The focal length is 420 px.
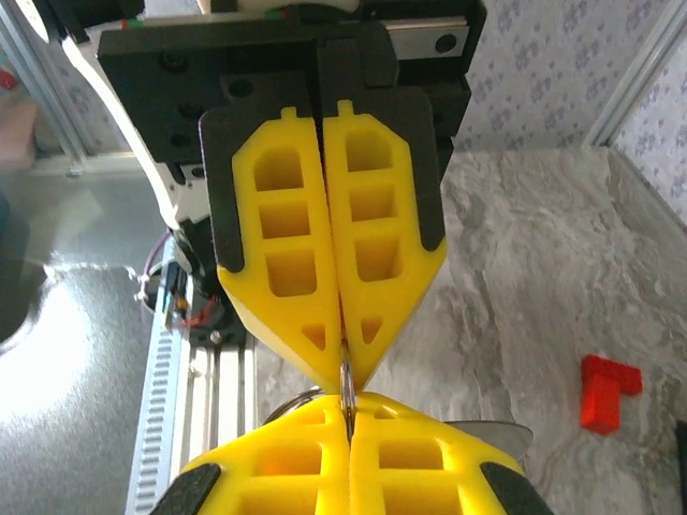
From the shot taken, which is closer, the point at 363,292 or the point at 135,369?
the point at 363,292

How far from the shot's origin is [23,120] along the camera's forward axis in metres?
0.739

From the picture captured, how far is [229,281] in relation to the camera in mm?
90

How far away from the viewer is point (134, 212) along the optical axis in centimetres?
66.1

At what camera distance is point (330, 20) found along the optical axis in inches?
4.33

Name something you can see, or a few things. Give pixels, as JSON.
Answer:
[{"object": "silvery keyring", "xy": [346, 384]}]

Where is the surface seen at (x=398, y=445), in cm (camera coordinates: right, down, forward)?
(0.9, 3.2, 7.2)

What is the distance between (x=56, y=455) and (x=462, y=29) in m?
0.548

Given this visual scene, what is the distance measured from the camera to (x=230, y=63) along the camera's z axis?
0.104m

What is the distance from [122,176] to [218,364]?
15.78 inches

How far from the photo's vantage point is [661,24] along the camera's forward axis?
711mm

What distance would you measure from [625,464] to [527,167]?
0.513m

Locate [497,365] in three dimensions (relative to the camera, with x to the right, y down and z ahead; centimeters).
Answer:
(19.6, 13.8, 53.6)

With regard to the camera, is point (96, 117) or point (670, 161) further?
point (670, 161)

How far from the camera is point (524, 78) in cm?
76.2

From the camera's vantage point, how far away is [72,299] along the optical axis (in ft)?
1.834

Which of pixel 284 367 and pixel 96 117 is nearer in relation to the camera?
pixel 284 367

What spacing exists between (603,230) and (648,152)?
0.235 metres
